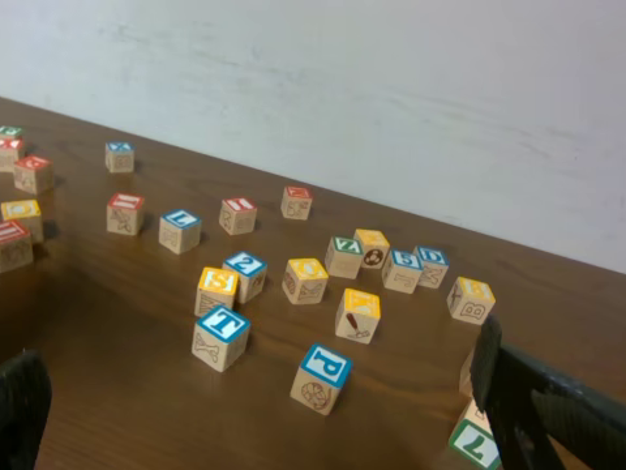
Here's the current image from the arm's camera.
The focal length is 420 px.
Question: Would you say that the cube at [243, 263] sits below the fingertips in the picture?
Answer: No.

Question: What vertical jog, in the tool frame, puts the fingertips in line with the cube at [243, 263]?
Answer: In gripper coordinates, the vertical correction needed to align with the cube at [243, 263] is 10.7 cm down.

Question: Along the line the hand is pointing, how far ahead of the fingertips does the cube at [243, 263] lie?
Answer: Something like 25.7 cm.

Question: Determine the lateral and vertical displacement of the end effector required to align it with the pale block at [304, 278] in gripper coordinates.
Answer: Move 3.9 cm to the right and 12.1 cm down.

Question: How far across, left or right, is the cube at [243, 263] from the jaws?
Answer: I'd say 1.5 cm to the left.

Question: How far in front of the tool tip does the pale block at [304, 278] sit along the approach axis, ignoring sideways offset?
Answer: 25.3 cm in the pointing direction.

